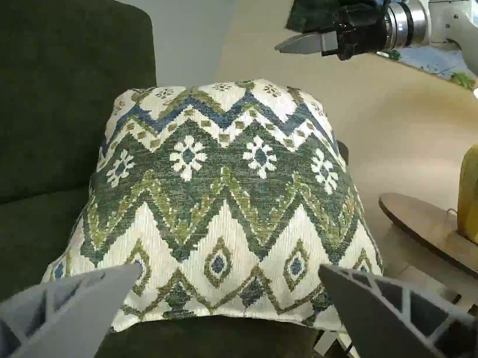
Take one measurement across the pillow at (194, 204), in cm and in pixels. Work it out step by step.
Actual size: about 33.3 cm
Edges: (85, 205), (361, 204)
Size in pixels = sqrt((361 - 85)^2 + (205 - 204)^2) = 276 px
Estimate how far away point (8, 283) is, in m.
0.321
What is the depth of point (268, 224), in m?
0.296
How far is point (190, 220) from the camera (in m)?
0.287
